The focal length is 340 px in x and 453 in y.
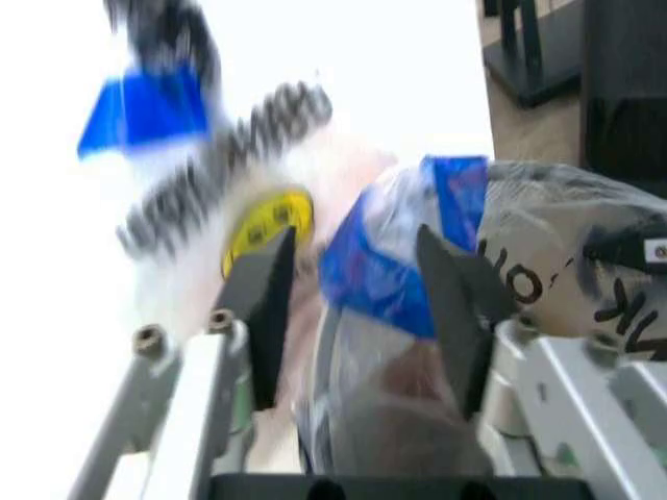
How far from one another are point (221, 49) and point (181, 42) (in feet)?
0.12

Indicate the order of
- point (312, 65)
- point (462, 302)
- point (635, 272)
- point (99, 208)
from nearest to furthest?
point (462, 302) < point (635, 272) < point (99, 208) < point (312, 65)

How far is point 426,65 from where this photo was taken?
21.99 inches

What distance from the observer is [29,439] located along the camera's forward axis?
328 mm

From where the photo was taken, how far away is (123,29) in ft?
1.00

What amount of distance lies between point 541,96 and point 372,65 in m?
0.76

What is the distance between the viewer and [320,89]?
0.36m

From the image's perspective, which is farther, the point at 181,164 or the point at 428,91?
the point at 428,91

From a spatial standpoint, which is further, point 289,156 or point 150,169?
point 289,156

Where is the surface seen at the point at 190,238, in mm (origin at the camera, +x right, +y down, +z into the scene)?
(-145, -12, 350)

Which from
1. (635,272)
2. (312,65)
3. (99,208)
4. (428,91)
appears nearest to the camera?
(635,272)

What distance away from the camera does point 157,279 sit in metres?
0.33

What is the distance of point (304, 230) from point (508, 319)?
0.33m

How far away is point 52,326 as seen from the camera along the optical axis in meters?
0.32

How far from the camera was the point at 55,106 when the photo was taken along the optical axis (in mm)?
298

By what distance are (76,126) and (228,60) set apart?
0.15 meters

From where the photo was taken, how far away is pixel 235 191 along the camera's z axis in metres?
0.38

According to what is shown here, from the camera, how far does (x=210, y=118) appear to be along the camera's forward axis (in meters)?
0.35

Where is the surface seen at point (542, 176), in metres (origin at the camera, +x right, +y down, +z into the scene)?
(0.139, -0.038, 0.220)

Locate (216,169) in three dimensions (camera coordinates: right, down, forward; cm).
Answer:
(-12.2, -6.7, 36.2)

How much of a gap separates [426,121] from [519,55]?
0.77 meters

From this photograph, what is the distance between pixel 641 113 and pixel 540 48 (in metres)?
0.55

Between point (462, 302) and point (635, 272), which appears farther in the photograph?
point (635, 272)
